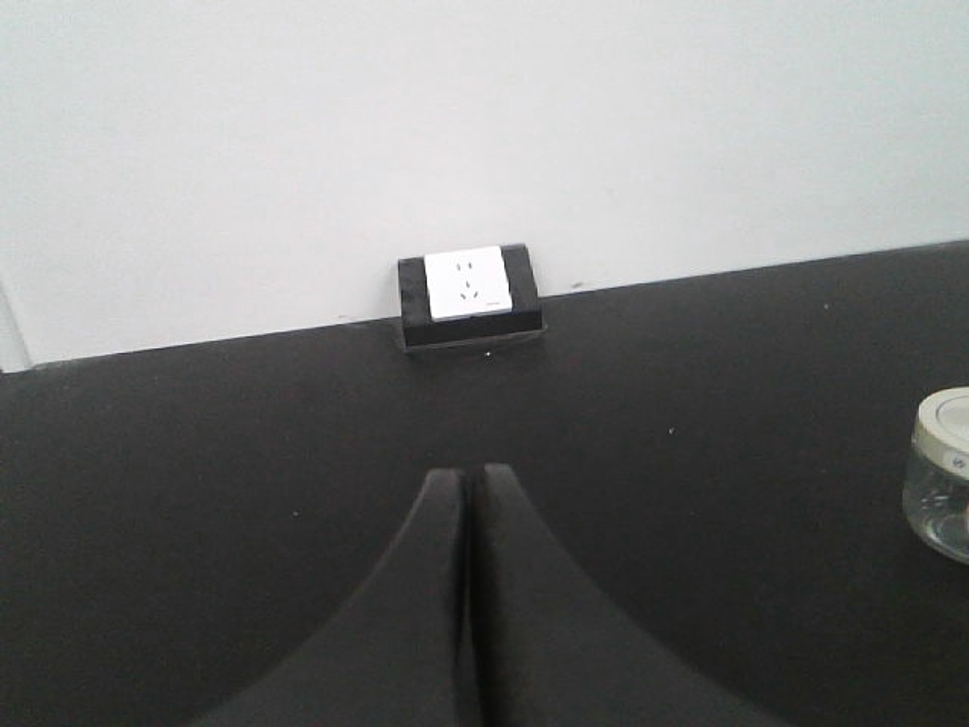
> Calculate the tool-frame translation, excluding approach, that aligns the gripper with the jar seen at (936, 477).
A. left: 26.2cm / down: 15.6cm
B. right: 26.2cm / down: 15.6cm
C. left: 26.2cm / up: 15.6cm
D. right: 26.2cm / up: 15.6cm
B
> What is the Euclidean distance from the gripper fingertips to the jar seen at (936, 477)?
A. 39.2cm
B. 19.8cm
A
